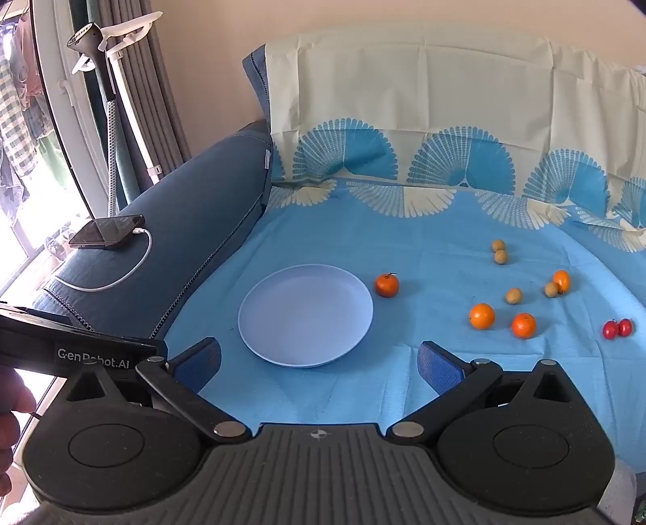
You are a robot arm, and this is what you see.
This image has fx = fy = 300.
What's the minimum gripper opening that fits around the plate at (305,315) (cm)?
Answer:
~19.6 cm
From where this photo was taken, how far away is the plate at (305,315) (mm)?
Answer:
~449 mm
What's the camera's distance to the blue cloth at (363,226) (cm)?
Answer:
~60.8 cm
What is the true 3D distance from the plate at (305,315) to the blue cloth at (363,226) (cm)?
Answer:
~24.9 cm
